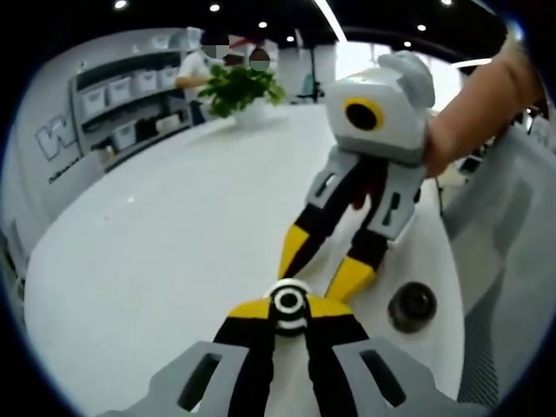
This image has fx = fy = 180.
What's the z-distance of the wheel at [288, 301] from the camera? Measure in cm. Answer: 12.7 cm
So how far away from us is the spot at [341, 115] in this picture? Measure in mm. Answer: 108 mm
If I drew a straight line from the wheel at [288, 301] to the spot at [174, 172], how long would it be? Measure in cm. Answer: 42.5 cm
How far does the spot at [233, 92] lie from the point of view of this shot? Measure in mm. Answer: 569 mm
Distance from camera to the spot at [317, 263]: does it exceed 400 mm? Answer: No
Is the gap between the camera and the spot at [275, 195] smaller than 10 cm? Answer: No
